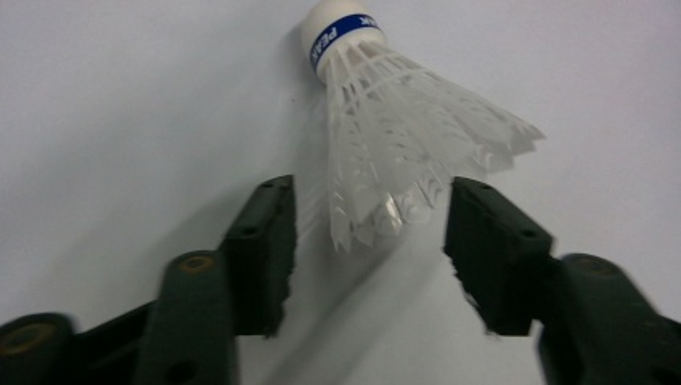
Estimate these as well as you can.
Would you say the spot at pixel (423, 279) or the spot at pixel (657, 21) is farther from the camera? the spot at pixel (657, 21)
Need depth of the spot at pixel (402, 268) from the camera. In centimeters, please. ~12.7 cm
What depth does the camera see the spot at pixel (447, 294) at (centimeters)? ~12.8 cm
What is the Euclidean distance between the spot at pixel (447, 294) and the spot at pixel (402, 268) (centimeters)? ~2.0 cm
